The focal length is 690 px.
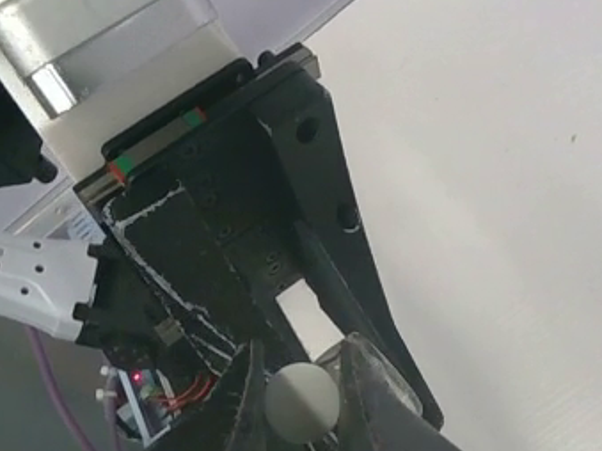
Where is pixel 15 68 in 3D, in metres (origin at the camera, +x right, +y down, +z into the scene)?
(-0.057, -0.031, 0.141)

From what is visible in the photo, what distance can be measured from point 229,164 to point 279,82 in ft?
0.087

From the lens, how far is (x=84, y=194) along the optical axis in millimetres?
190

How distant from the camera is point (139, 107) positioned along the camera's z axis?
0.190 metres

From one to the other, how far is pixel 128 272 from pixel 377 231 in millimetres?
210

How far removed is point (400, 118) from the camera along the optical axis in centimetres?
63.4

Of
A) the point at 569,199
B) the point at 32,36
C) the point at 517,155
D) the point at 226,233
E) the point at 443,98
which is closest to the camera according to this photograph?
the point at 32,36

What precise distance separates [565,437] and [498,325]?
0.303 ft

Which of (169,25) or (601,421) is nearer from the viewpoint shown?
(169,25)

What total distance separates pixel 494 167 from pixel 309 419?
1.536 feet

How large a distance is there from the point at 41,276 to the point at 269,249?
0.296 meters

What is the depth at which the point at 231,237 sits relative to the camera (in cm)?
21.6

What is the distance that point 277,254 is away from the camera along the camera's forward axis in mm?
233

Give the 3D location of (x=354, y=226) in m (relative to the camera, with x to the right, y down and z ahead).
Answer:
(0.016, 0.000, 0.211)

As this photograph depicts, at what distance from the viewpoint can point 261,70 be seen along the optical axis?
0.204 meters

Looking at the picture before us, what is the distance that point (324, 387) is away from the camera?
13.2 centimetres

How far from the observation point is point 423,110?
0.625m

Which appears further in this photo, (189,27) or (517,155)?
(517,155)

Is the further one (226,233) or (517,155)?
(517,155)

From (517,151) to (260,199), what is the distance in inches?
15.64

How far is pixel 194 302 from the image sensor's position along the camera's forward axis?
0.635 feet

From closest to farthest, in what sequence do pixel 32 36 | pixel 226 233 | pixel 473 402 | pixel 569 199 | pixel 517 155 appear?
pixel 32 36 < pixel 226 233 < pixel 473 402 < pixel 569 199 < pixel 517 155

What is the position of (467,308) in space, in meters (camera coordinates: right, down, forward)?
(0.125, 0.062, 0.516)
